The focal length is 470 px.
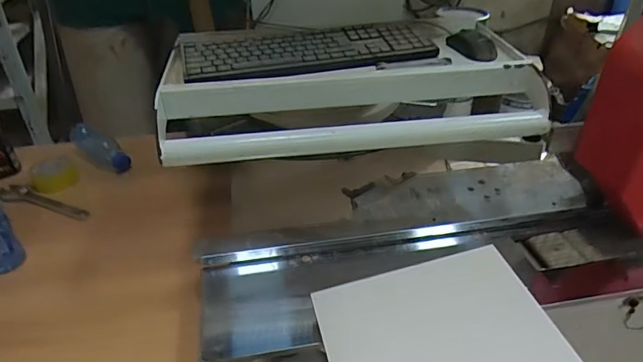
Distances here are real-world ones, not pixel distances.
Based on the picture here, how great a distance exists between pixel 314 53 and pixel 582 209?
54.8cm

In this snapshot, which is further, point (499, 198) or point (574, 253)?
point (499, 198)

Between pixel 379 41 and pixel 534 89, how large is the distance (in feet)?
0.87

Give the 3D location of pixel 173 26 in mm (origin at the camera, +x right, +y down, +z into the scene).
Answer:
(-739, -770, 2357)

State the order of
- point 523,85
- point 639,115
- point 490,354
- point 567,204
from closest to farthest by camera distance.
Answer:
point 490,354
point 639,115
point 523,85
point 567,204

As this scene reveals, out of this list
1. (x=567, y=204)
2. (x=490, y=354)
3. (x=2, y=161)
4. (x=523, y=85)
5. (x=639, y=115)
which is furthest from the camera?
(x=2, y=161)

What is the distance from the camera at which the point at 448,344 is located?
580mm

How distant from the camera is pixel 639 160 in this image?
0.70m

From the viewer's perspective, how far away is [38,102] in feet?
7.63

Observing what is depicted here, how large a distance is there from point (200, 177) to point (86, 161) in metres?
0.29

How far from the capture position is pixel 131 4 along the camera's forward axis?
216.7 cm

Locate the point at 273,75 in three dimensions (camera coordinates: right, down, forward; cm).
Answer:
(-7.6, -17.0, 75.8)

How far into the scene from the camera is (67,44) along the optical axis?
2.27 meters

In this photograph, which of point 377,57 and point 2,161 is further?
point 2,161

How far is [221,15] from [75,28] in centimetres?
70.2

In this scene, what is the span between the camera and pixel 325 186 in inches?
95.23

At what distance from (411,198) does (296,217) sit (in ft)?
5.40

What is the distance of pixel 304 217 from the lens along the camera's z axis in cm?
248.9

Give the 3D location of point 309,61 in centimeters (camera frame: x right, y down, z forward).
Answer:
(-1.9, -19.6, 77.3)

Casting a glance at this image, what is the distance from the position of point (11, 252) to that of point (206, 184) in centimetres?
38.9

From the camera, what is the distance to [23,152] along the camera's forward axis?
3.707ft

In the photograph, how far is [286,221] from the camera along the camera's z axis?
249.5 cm

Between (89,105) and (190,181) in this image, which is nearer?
(190,181)
